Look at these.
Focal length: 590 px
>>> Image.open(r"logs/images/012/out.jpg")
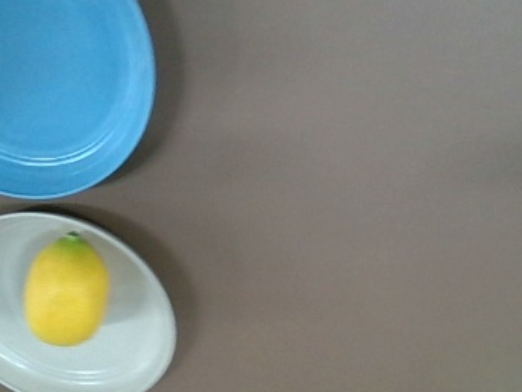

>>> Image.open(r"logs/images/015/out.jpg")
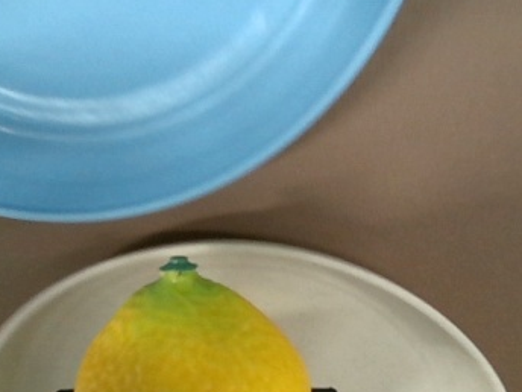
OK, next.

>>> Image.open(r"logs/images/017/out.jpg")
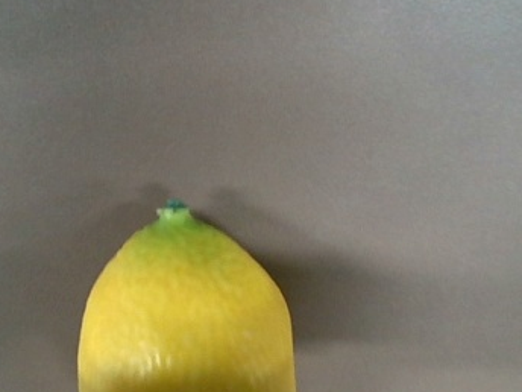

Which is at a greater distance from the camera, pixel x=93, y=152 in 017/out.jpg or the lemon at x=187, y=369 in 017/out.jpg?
Pixel x=93, y=152 in 017/out.jpg, by depth.
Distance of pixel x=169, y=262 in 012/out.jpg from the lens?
Depth: 46.4 centimetres.
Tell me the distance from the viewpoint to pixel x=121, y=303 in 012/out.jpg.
It's roughly 46.9 centimetres from the lens.
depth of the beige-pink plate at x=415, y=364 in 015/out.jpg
Somewhere near 19.0 centimetres.
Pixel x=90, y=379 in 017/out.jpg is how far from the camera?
Estimated at 15.2 centimetres.
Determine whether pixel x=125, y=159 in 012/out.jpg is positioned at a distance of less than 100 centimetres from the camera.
Yep
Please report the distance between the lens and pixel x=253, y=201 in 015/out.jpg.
Approximately 18.9 centimetres.
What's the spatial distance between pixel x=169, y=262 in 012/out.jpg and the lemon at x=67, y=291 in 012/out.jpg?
It's about 8.4 centimetres.
